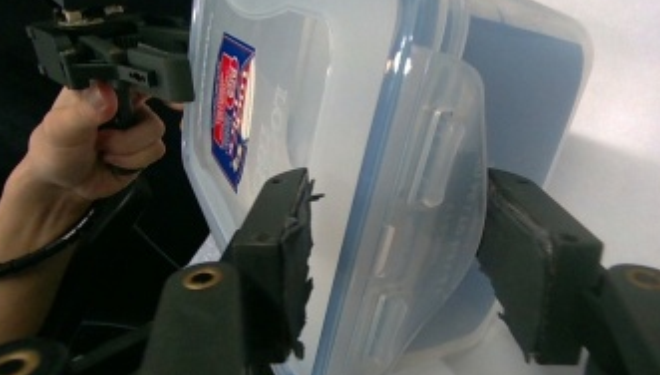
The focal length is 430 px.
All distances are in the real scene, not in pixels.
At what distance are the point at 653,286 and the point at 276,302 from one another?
2.30 inches

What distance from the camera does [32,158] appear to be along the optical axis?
29.8cm

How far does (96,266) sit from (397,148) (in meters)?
0.432

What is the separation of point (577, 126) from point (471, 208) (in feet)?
0.289

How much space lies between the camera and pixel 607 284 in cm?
6.4

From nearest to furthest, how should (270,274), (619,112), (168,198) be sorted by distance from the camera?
(270,274) < (619,112) < (168,198)

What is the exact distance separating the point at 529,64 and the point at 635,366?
0.072 m

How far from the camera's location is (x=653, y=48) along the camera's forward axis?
0.143 m

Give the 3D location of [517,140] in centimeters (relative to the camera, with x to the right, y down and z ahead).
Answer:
(5.1, -1.3, 11.5)

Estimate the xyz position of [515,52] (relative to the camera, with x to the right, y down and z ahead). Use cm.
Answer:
(4.3, -3.2, 9.8)

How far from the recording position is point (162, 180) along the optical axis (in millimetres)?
1360

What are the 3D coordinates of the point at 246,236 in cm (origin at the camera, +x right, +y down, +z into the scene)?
(-1.4, 0.8, 7.4)

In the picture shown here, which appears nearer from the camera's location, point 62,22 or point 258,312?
point 258,312

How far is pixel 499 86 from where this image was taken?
0.326 ft

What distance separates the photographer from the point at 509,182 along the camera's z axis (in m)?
0.091

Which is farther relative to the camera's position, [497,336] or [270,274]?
[497,336]

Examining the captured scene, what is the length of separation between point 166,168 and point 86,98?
3.792 ft

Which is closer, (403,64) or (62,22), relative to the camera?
(403,64)

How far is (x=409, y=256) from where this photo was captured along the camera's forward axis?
9.2 centimetres

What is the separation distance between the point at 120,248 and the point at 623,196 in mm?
449

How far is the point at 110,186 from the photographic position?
326 millimetres

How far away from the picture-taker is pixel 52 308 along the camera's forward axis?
0.397 m

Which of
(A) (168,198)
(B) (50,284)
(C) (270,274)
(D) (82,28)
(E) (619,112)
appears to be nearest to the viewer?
(C) (270,274)
